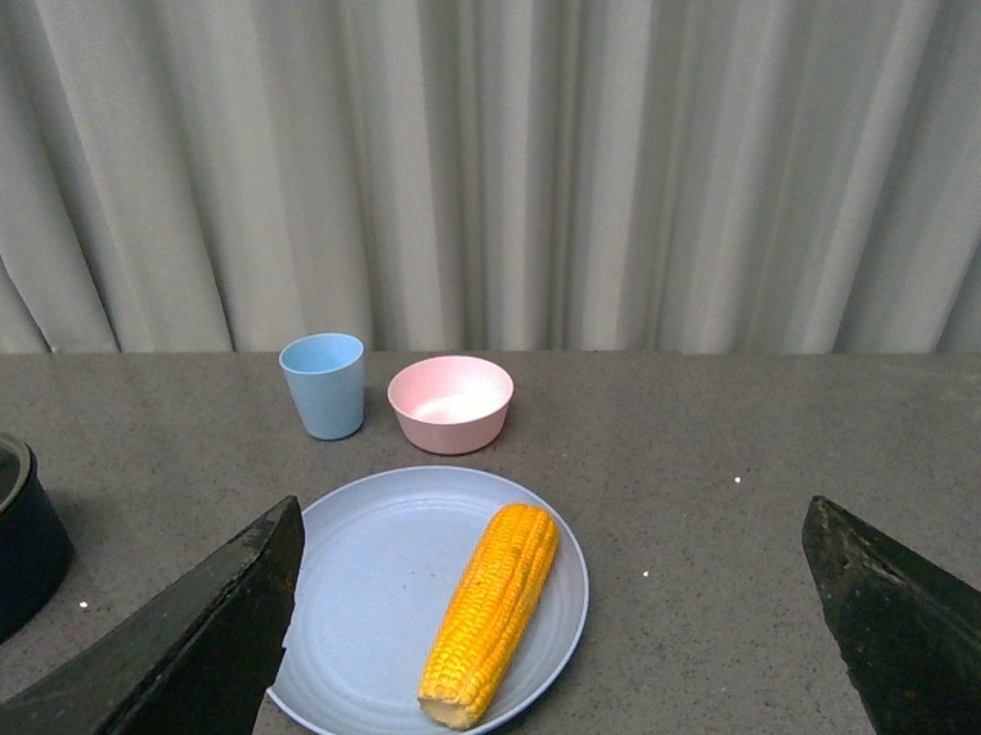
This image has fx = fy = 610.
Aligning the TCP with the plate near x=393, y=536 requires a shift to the left.
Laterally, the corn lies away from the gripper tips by 0.4 cm to the left.
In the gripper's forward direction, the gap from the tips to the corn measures 18.0 cm.
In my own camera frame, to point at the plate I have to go down.
